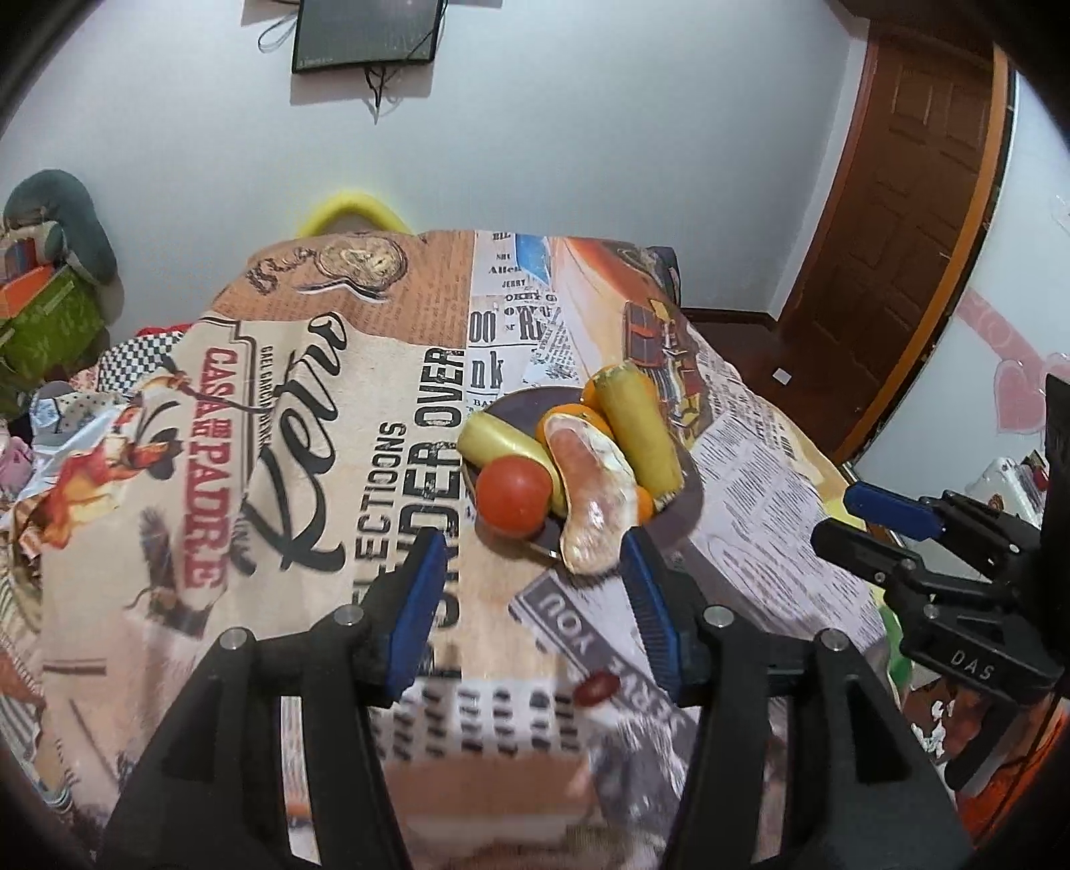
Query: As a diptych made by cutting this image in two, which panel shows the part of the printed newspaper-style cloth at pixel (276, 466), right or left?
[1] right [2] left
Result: 2
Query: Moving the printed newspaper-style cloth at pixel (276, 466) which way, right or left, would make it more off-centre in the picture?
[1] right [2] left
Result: 2
